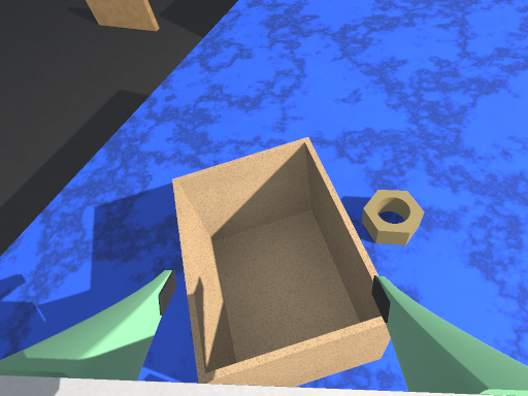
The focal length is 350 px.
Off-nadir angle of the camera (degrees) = 37
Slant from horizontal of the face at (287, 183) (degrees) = 90
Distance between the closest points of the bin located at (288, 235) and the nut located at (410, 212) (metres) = 0.03
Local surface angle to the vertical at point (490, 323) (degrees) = 90
